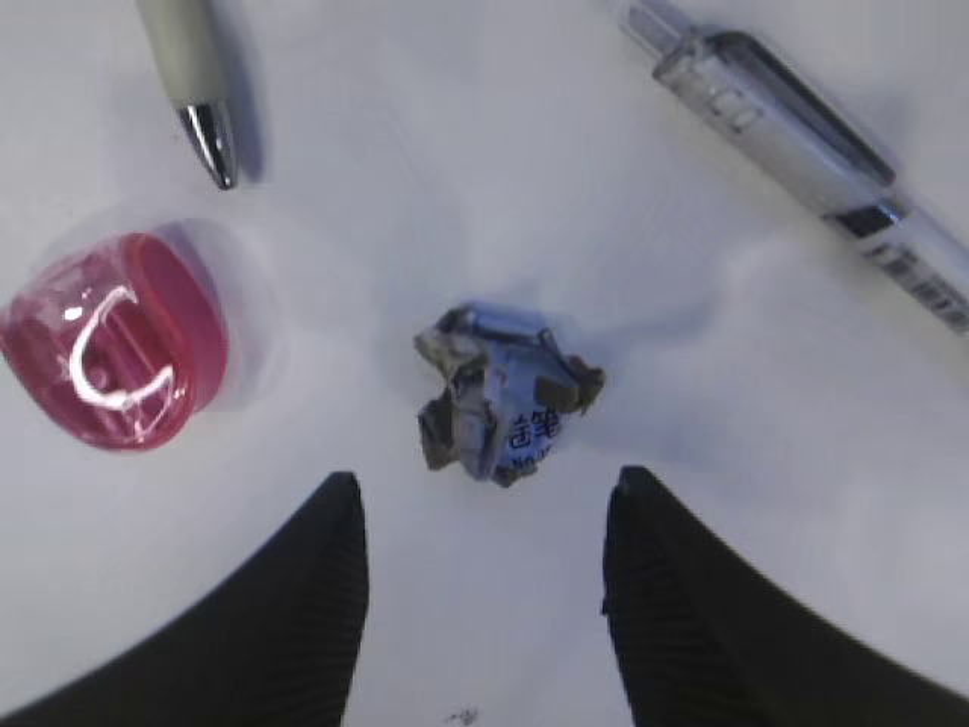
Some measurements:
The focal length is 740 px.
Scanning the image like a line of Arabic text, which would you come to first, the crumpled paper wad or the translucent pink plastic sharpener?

the crumpled paper wad

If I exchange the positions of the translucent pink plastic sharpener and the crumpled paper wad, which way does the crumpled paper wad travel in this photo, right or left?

left

